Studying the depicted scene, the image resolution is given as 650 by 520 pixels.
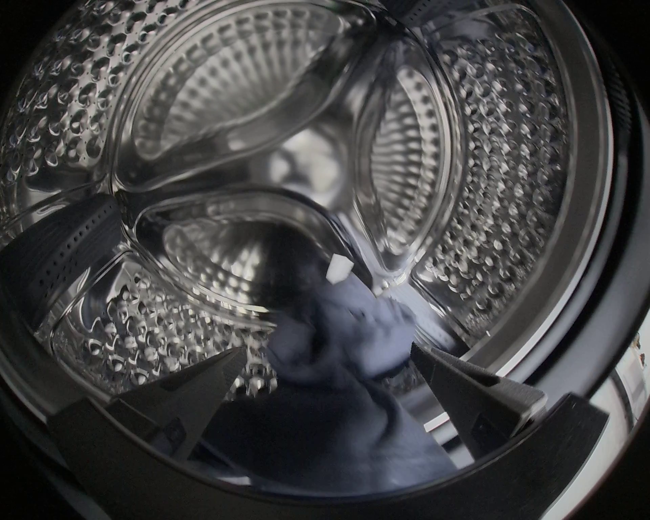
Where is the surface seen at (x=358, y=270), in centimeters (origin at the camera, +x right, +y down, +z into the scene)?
(5.4, 1.7, 27.8)

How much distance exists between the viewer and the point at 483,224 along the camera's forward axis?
0.201 m

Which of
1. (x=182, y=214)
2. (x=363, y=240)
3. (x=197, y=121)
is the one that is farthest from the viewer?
(x=363, y=240)

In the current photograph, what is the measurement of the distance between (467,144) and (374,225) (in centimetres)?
20.9

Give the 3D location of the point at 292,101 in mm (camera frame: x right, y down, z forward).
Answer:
(-31, -152, 132)

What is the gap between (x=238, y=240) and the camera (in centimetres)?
21.8

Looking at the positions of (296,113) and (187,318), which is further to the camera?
(187,318)

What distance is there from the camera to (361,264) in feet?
0.913

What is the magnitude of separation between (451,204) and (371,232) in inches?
6.02

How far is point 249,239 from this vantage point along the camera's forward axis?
0.220 metres

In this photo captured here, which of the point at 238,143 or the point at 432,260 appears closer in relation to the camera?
the point at 238,143

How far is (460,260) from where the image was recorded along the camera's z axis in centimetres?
23.5

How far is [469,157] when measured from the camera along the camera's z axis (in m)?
0.204

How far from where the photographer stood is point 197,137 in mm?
137

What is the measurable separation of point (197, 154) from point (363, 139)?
0.594 ft

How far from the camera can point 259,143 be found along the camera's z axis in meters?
0.150

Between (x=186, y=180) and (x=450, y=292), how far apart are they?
0.390 m

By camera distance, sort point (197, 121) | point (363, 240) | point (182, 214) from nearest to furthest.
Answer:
point (197, 121) → point (182, 214) → point (363, 240)

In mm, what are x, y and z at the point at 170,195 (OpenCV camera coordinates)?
(-183, -76, 160)

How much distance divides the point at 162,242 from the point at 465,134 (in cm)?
47.6

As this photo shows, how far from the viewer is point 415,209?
0.863 ft

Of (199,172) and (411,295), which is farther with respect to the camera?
(411,295)

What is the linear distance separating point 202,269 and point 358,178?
0.236 meters
